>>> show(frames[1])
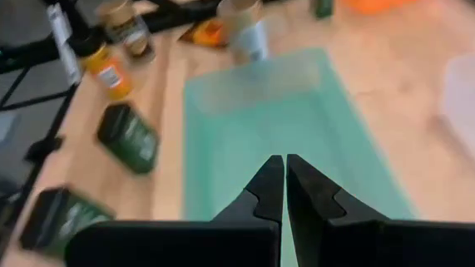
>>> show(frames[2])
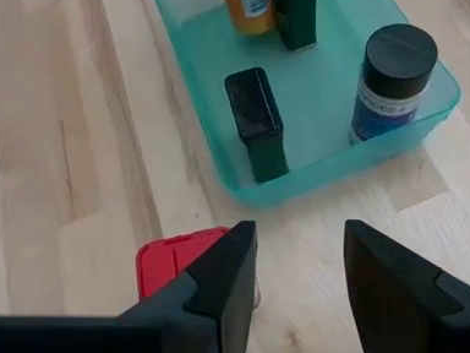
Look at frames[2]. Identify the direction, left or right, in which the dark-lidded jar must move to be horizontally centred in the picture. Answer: Left.
